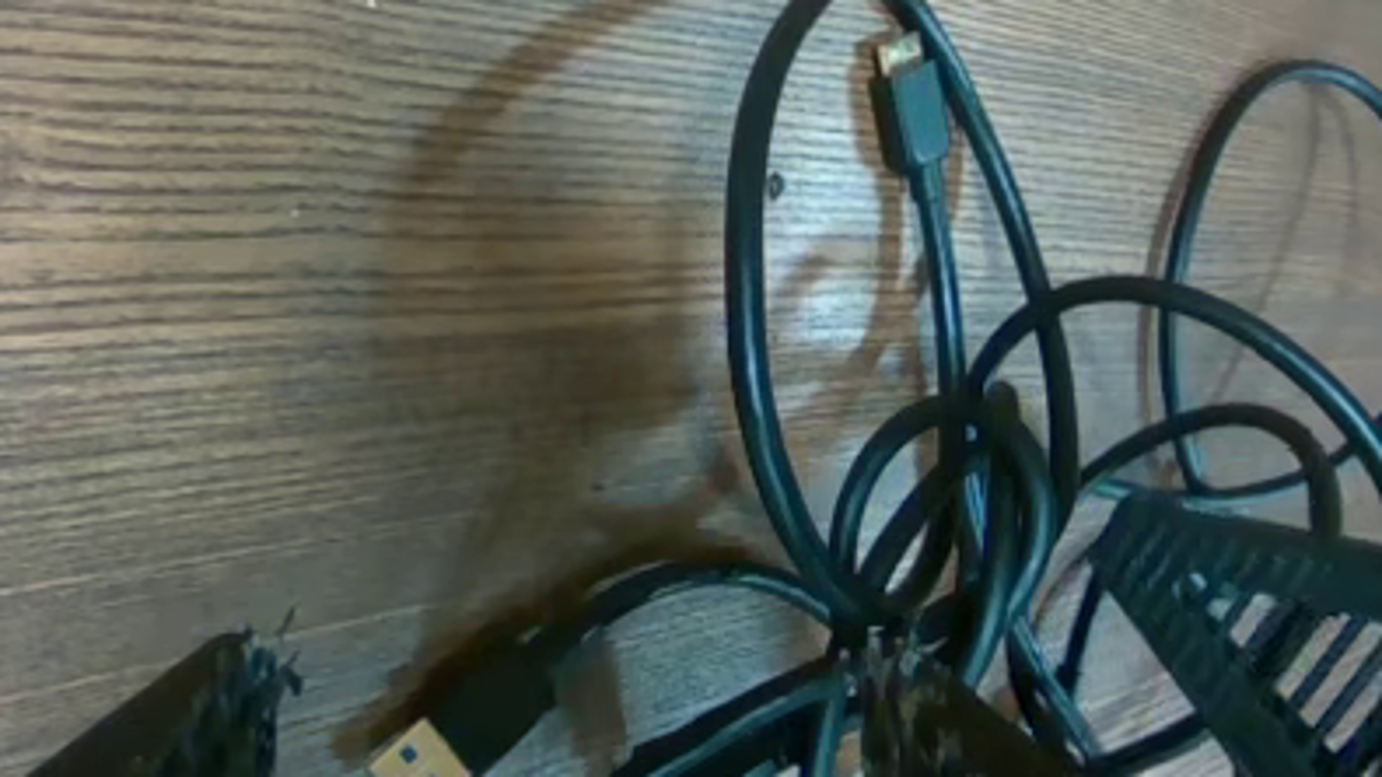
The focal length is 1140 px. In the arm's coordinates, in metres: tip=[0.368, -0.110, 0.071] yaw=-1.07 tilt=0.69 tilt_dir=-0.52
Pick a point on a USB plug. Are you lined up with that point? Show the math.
USB plug: at (435, 764)
Where the gripper would land if lowered straight down: (242, 470)
Offset right in the image ≈ 0.028 m
Offset up in the image ≈ -0.052 m
Image right, in the arm's axes = (cos(yaw), sin(yaw)) = (cos(-1.07), sin(-1.07)) = (0.480, -0.877)
Image up, in the arm's axes = (-sin(yaw), cos(yaw)) = (0.877, 0.480)
Move = offset right * image right + offset up * image up = 0.028 * (0.480, -0.877) + (-0.052) * (0.877, 0.480) = (-0.032, -0.050) m
New position = tip + move = (0.368, -0.110) + (-0.032, -0.050) = (0.336, -0.160) m
Distance to move = sqrt((-0.032)^2 + (-0.050)^2) = 0.059 m
Lined up (within 0.02 m)? 0.059 >= 0.02, so no
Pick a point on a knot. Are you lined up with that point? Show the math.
Knot: at (935, 505)
Where the gripper would land if lowered straight down: (242, 470)
Offset right in the image ≈ 0.133 m
Offset up in the image ≈ -0.022 m
Image right, in the arm's axes = (cos(yaw), sin(yaw)) = (cos(-1.07), sin(-1.07)) = (0.480, -0.877)
Image up, in the arm's axes = (-sin(yaw), cos(yaw)) = (0.877, 0.480)
Move = offset right * image right + offset up * image up = 0.133 * (0.480, -0.877) + (-0.022) * (0.877, 0.480) = (0.045, -0.127) m
New position = tip + move = (0.368, -0.110) + (0.045, -0.127) = (0.413, -0.237) m
Distance to move = sqrt(0.045^2 + (-0.127)^2) = 0.135 m
Lined up (within 0.02 m)? 0.135 >= 0.02, so no
